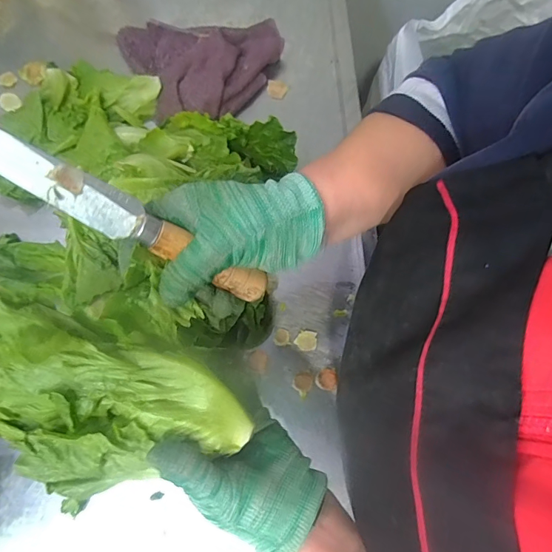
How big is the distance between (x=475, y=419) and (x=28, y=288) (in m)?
0.438

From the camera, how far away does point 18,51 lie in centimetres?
54.6

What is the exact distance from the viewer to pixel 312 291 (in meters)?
0.475

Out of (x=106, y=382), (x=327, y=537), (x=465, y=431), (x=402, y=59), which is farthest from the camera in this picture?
(x=402, y=59)

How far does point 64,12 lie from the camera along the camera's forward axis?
1.930 feet

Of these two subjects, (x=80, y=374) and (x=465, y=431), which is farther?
(x=80, y=374)

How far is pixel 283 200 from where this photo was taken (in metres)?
0.258

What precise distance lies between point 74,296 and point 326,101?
376mm

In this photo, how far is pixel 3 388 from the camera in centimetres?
25.3

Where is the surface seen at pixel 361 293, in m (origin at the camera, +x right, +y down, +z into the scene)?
(0.060, 0.012, 0.293)

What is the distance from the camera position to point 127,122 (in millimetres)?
503

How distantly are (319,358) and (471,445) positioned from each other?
0.265 m

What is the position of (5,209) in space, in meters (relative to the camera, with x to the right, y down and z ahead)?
(-0.335, -0.082, 0.517)

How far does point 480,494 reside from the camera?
18.9 cm

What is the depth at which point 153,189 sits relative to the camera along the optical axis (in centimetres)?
40.5

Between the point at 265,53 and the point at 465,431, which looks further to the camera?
the point at 265,53

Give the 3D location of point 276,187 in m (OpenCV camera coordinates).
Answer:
(0.000, -0.056, 0.262)

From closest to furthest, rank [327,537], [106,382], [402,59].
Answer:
[106,382], [327,537], [402,59]

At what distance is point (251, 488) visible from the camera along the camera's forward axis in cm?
25.4

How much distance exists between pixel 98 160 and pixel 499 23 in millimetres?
662

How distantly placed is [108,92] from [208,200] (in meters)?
0.350

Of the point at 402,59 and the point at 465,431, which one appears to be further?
the point at 402,59

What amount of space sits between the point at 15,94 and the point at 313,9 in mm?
399
